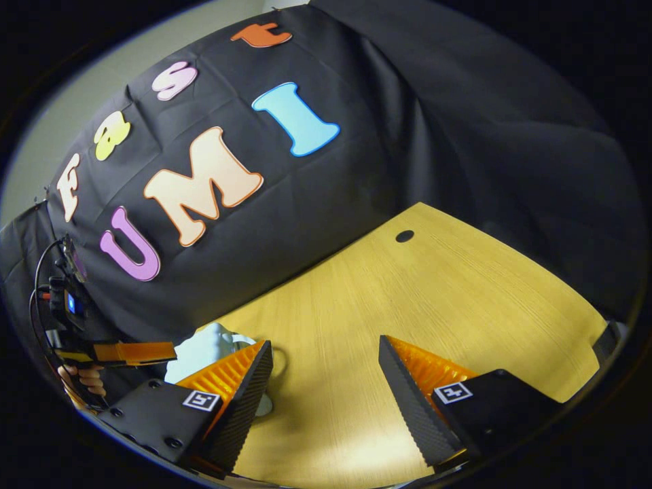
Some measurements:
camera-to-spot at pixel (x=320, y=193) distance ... 683 mm
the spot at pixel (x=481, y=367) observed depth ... 193 mm
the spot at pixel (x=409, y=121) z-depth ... 655 mm
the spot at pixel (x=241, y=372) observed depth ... 99 mm
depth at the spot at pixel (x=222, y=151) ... 609 mm
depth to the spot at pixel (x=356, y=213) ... 724 mm
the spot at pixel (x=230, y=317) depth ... 774 mm
